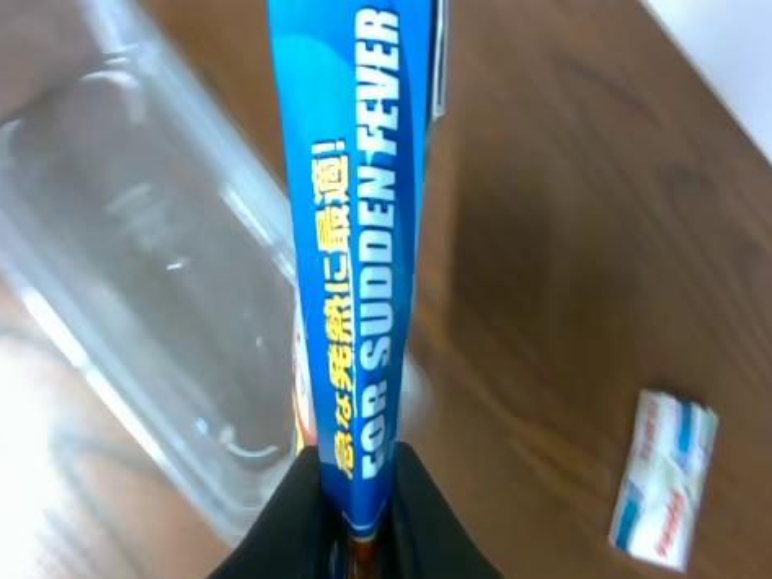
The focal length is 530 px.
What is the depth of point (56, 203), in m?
0.351
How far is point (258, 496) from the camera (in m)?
0.361
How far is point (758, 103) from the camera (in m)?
0.432
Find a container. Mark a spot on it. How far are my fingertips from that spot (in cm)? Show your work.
Where the fingertips would meet: pixel (354, 486), depth ≈ 9.5 cm
Container: pixel (43, 106), depth ≈ 35.4 cm
Ahead = object depth − fingertip depth = 35.4 − 9.5 = 25.9 cm
Right of the fingertips ≈ -21.0 cm
Down from the fingertips ≈ -15.9 cm
Straight-line distance = √(ahead² + right² + down²) = √(25.9² + (-21.0)² + (-15.9)²) = 36.9 cm
